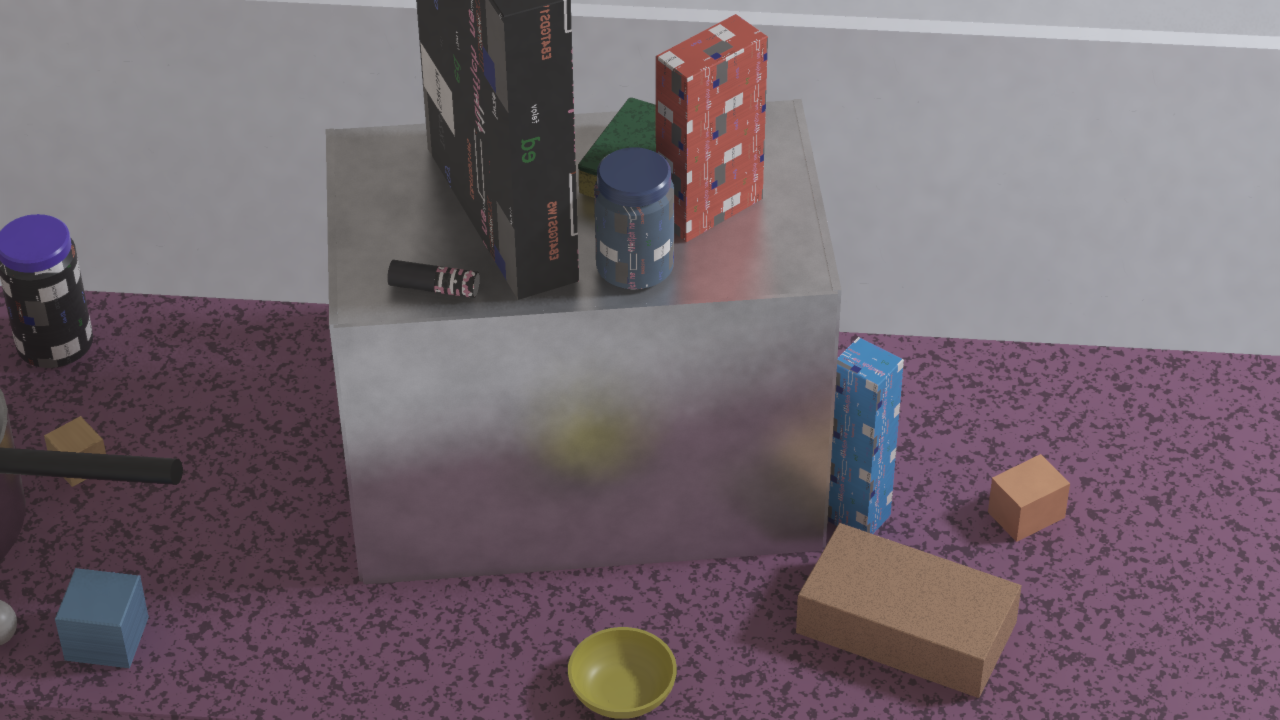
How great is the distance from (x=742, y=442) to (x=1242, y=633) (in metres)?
0.454

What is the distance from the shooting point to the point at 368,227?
2254mm

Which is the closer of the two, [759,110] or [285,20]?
[759,110]

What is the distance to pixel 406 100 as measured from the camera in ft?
9.369

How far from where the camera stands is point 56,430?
2.467m

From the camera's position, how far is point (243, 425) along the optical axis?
2.522 metres

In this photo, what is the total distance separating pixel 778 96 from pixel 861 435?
22.90 inches

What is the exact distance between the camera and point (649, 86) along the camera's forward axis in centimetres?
281.5

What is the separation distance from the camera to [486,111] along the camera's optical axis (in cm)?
211.4

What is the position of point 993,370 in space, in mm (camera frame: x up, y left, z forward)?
(-10, -326, 2566)

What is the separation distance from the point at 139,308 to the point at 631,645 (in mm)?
633

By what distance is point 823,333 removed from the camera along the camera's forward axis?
222.5 centimetres

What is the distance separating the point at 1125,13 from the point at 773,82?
136.6 cm

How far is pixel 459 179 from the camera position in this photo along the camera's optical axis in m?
2.253

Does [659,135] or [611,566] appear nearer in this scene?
[659,135]

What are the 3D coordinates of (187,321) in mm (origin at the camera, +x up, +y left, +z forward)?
(36, 426, 2620)

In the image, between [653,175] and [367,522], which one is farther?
[367,522]
